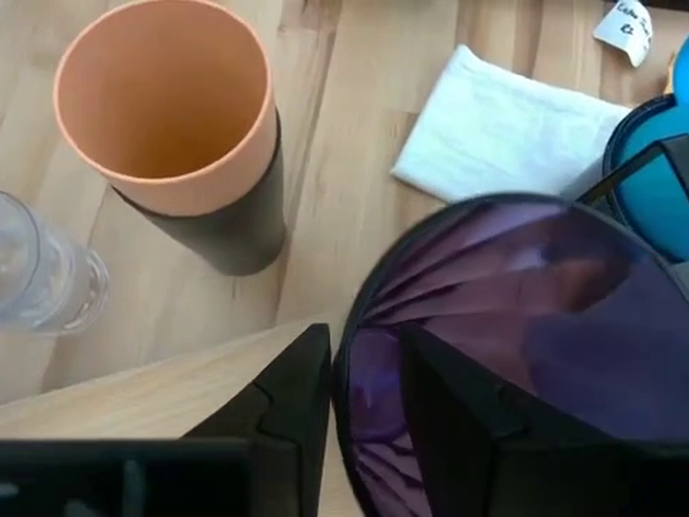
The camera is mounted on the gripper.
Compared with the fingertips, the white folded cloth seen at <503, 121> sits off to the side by 4.6 inches right.
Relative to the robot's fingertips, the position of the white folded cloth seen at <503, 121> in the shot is higher.
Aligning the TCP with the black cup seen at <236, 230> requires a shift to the left.
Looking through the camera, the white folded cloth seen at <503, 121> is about 13.4 inches away.
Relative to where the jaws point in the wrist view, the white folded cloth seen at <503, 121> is 1.3 inches up.
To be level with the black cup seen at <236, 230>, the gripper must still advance 4.6 inches.
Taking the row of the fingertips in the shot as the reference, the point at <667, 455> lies below it.
